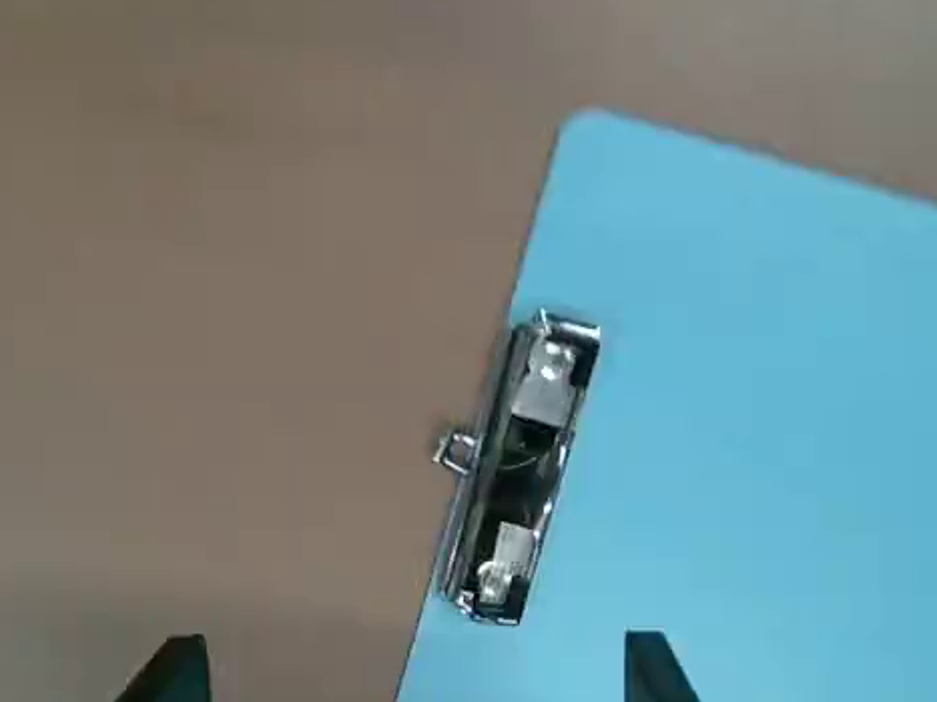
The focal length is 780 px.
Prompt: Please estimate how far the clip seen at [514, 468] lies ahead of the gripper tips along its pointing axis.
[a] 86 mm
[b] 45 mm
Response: [a] 86 mm

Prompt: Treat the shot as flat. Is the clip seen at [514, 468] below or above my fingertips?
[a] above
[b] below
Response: [a] above

